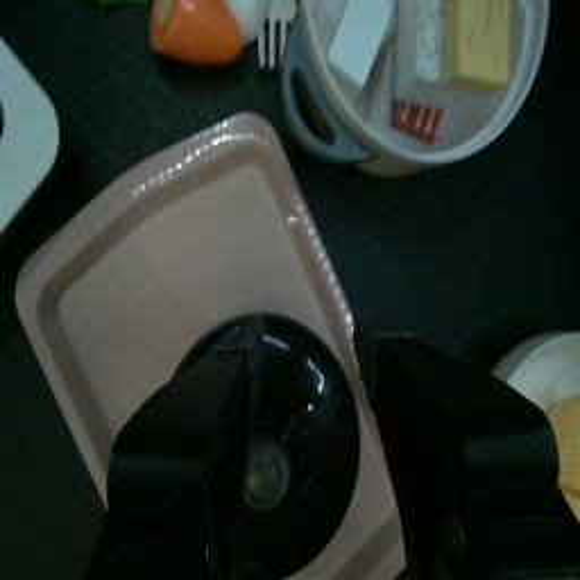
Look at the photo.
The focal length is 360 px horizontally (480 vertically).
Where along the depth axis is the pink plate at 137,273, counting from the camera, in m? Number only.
0.176

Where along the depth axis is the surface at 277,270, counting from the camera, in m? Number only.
0.185

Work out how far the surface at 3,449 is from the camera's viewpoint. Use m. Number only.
0.174

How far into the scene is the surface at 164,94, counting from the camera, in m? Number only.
0.178

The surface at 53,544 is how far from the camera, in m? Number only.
0.178

